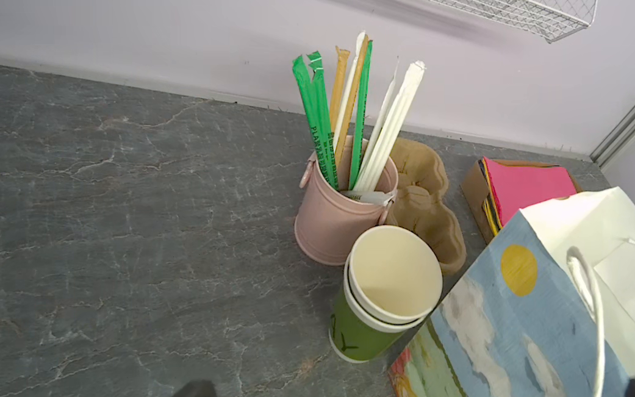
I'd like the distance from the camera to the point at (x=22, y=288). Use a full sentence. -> From the viewpoint of this photo, the point at (x=22, y=288) is 17.0 inches away.
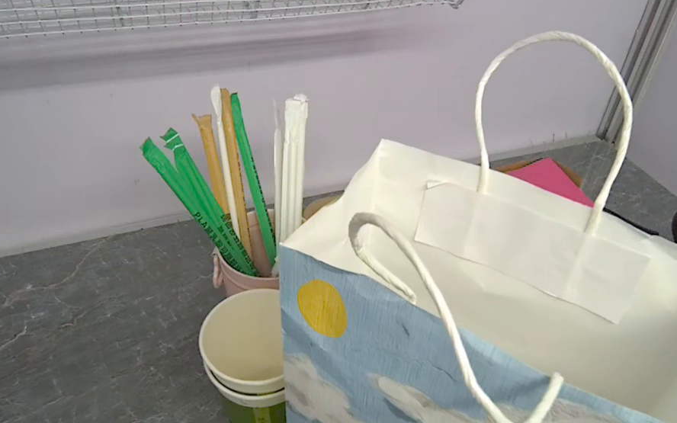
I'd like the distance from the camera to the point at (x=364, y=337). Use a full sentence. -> From the viewpoint of this photo, the point at (x=364, y=337) is 9.6 inches away.
